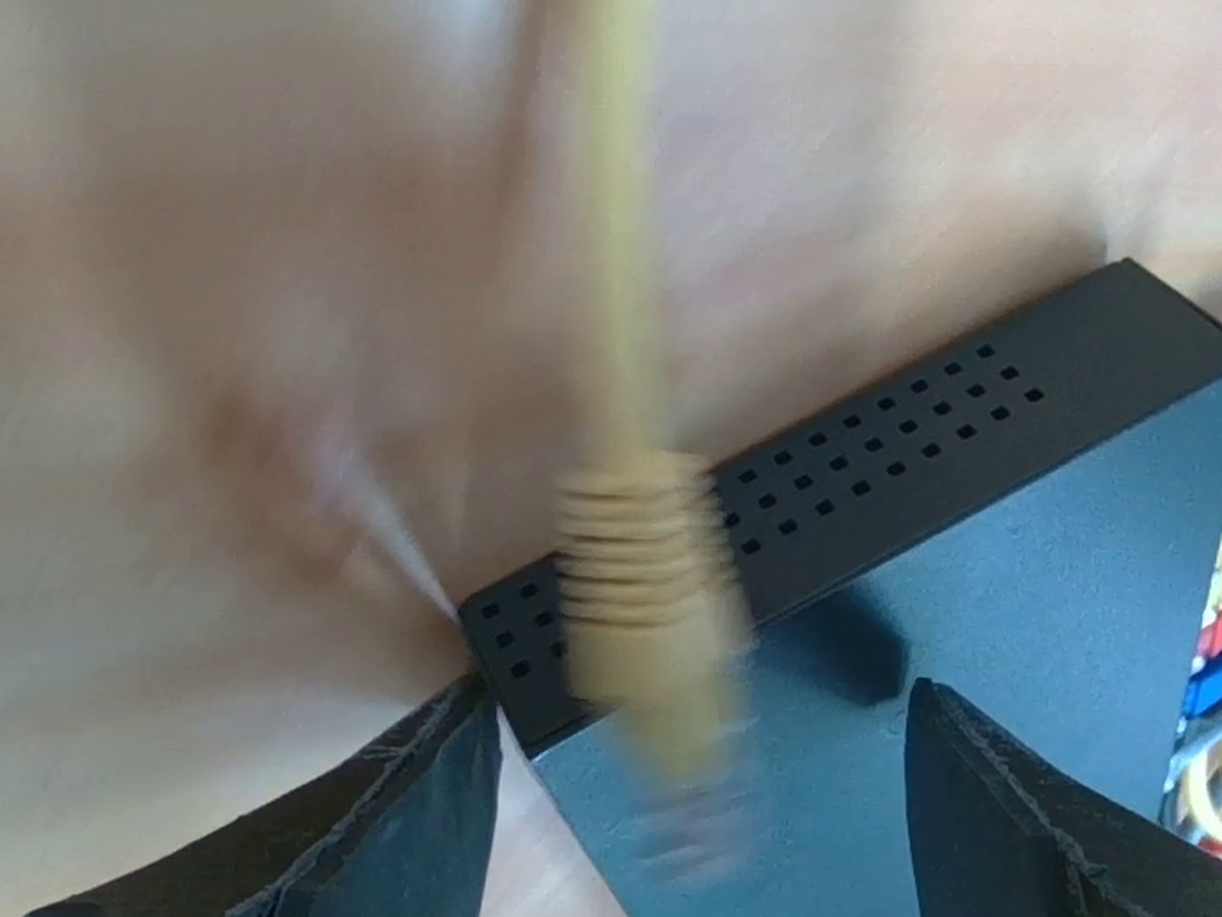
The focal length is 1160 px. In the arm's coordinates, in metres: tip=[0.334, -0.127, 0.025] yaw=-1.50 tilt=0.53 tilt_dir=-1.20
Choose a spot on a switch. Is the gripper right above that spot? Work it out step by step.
Switch: at (997, 630)
Where the gripper would land: (702, 707)
Offset right in the picture ≈ 0.041 m
Offset up in the picture ≈ 0.002 m
Picture right, in the arm's axes = (cos(yaw), sin(yaw)) = (cos(-1.50), sin(-1.50)) = (0.071, -0.997)
Picture up, in the arm's axes = (-sin(yaw), cos(yaw)) = (0.997, 0.071)
Move = offset right * picture right + offset up * picture up = 0.041 * (0.071, -0.997) + 0.002 * (0.997, 0.071) = (0.005, -0.041) m
Goal = tip + move = (0.334, -0.127) + (0.005, -0.041) = (0.339, -0.168) m
Distance to move = sqrt(0.005^2 + (-0.041)^2) = 0.041 m
Lined up (within 0.02 m)? 0.041 >= 0.02, so no
